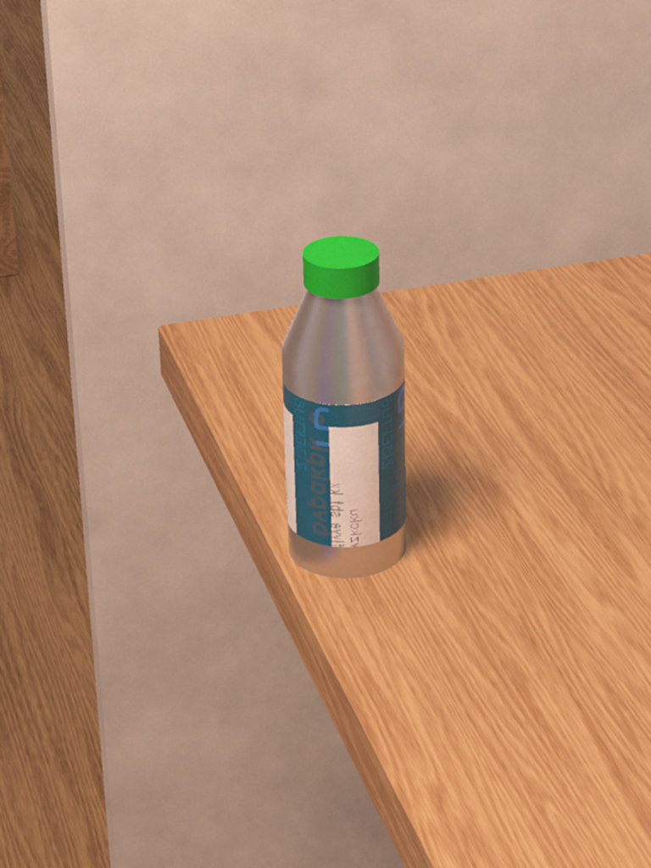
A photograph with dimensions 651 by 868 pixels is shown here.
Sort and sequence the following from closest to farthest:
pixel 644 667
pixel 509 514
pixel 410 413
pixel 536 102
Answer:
pixel 644 667
pixel 509 514
pixel 410 413
pixel 536 102

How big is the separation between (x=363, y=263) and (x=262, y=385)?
0.690ft

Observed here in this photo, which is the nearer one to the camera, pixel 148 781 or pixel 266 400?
pixel 266 400

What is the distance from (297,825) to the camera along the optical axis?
5.519ft

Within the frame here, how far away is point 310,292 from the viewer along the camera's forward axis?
39.53 inches

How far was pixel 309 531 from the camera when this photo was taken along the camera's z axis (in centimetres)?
104.1

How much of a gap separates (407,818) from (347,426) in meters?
0.172

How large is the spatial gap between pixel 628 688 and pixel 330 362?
0.558 ft

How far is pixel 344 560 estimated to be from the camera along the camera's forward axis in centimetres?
104.2

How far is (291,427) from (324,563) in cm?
6.0

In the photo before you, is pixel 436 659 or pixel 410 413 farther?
pixel 410 413

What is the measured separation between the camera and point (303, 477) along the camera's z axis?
103.0 centimetres

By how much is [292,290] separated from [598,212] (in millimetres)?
191

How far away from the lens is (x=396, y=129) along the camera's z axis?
57.62 inches

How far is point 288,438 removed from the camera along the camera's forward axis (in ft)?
3.382

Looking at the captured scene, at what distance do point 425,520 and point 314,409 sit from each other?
0.322 feet

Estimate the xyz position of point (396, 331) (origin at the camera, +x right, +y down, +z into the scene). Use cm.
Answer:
(2.8, -4.0, 101.5)

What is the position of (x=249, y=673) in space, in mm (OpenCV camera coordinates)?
(-48, 151, 1614)

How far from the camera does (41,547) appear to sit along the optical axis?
277.5cm

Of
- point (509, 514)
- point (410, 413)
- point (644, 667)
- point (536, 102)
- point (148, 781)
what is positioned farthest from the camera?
point (148, 781)

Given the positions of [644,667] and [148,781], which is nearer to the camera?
[644,667]

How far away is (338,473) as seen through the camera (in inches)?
40.22

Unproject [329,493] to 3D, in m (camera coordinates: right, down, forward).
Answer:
(0.002, 0.024, 1.027)
